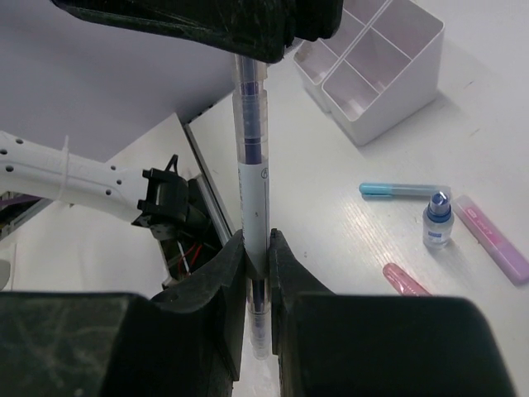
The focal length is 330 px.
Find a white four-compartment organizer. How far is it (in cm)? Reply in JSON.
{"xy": [372, 74], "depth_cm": 50.8}
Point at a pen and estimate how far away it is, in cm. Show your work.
Pixel: (368, 189)
Opposite edges: (359, 190), (450, 190)
Size in the image = 450 - 359 = 91 px
Real size ~ 11.9 cm
Distance from the camera = focal length * real size / size in the image = 330 * 11.9 / 91 = 43.2 cm
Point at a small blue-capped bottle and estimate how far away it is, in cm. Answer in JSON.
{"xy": [438, 217], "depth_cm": 33.2}
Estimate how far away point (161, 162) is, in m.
0.670
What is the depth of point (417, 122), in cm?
49.4
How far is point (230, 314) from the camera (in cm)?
8.9
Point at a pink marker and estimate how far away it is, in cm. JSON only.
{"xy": [502, 251], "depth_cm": 37.1}
